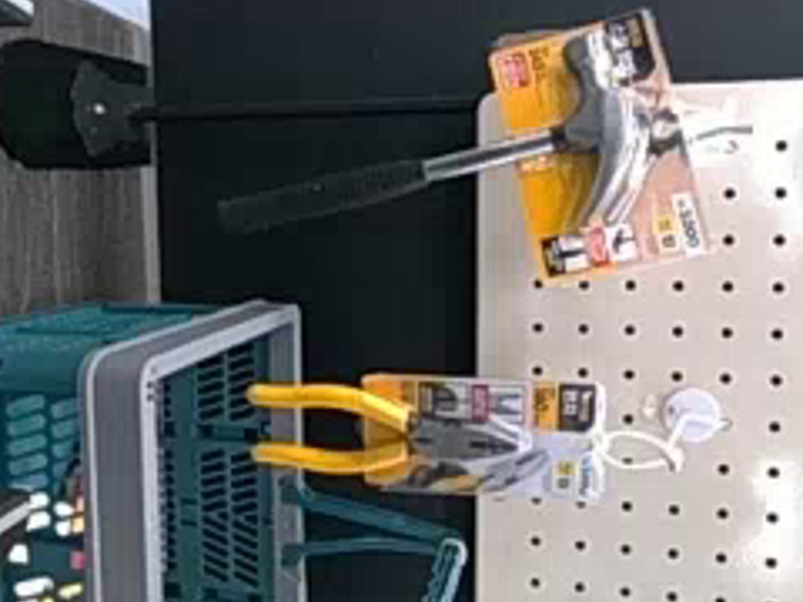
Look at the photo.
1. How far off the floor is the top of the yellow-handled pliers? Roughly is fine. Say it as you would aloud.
Twenty-four centimetres
